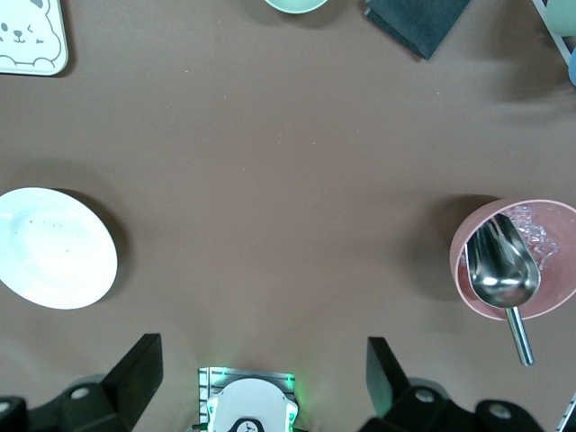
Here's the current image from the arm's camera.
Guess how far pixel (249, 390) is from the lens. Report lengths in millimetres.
674 millimetres.
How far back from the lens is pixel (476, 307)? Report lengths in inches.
21.3 inches.
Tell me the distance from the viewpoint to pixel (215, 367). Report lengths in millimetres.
709 millimetres.
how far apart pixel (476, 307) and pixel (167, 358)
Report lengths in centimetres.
58.3 centimetres.
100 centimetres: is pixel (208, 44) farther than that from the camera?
No.
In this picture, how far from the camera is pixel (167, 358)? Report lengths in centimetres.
70.4 centimetres.
